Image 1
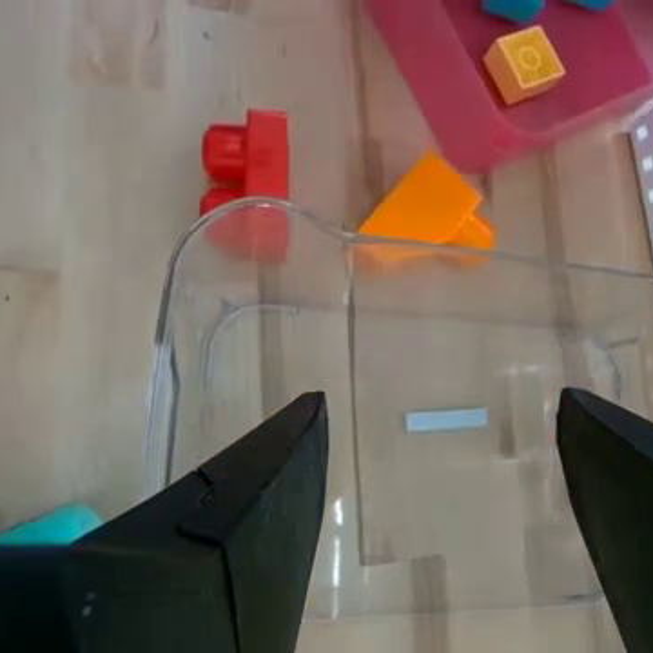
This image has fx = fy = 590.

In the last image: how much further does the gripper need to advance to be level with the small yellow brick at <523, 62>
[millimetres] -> 264 millimeters
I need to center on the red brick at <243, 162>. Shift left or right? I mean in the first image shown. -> left
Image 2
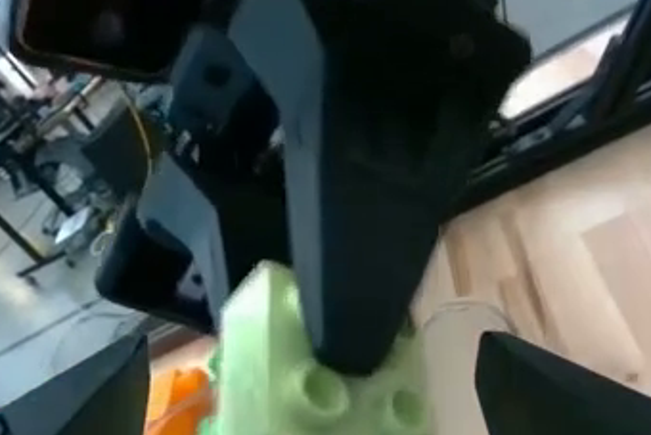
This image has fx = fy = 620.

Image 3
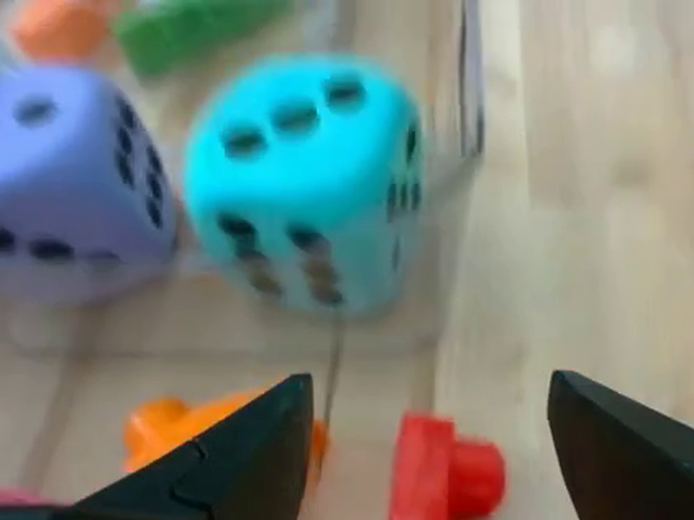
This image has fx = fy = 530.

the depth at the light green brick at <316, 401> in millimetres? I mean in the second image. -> 91 millimeters
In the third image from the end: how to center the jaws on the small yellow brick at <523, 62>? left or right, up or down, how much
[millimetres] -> 58 millimeters to the right and 77 millimeters up
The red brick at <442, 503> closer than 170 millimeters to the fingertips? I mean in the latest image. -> yes
